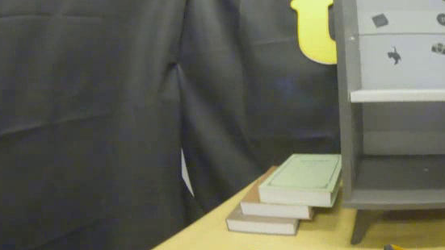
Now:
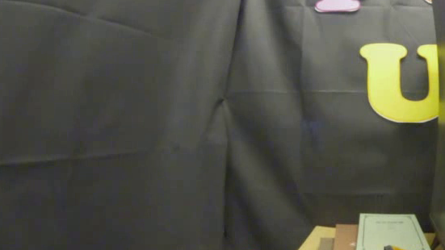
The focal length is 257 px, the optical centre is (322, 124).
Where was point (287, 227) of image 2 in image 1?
[237, 174]
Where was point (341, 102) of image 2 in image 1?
[275, 51]
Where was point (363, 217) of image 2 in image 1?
[292, 157]
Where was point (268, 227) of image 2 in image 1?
[222, 174]
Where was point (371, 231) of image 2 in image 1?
[290, 168]
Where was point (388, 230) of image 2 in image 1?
[308, 167]
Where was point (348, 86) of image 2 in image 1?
[281, 37]
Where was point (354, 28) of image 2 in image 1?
out of view
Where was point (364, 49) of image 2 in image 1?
[294, 2]
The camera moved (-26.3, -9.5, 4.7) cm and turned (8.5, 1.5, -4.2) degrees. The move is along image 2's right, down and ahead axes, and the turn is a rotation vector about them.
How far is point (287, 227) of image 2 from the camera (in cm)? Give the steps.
In image 1: (237, 174)
Lens distortion: too large to triangulate
Estimated depth ≈ 98.4 cm
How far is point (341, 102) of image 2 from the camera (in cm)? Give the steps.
In image 1: (275, 51)
Lens distortion: too large to triangulate
Estimated depth ≈ 95.1 cm
